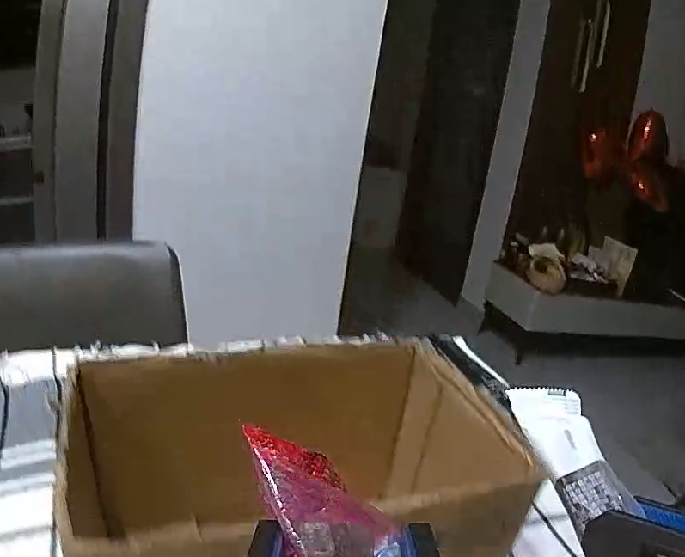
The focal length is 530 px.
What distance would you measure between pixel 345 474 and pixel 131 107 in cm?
111.5

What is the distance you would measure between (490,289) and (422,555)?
102.90 inches

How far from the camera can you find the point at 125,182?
4.071ft

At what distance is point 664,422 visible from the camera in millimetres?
2066

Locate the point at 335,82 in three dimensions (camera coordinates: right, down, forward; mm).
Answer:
(-17, -519, 1319)

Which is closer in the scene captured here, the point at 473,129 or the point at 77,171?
the point at 77,171

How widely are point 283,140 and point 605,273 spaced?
6.130 ft

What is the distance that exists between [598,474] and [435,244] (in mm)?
3163

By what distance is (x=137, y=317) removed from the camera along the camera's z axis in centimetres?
64.1

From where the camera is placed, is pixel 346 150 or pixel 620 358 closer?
pixel 346 150

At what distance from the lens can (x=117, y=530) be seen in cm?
31.9

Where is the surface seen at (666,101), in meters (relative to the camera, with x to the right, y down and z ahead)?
(1.813, -1.130, 2.525)

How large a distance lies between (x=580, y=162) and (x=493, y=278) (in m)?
0.77

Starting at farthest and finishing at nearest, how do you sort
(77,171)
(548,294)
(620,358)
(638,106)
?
(620,358)
(638,106)
(548,294)
(77,171)

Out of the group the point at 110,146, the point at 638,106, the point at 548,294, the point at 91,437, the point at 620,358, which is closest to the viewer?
the point at 91,437

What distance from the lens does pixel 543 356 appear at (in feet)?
8.23

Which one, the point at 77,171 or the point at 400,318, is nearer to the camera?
the point at 77,171

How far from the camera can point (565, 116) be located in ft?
7.77

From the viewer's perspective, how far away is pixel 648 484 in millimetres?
1616

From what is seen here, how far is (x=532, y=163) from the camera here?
2.44 meters

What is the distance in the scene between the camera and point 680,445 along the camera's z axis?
1903 millimetres

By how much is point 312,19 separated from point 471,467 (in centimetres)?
123.1

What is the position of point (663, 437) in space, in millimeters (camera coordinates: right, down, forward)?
(1432, 623, 1952)
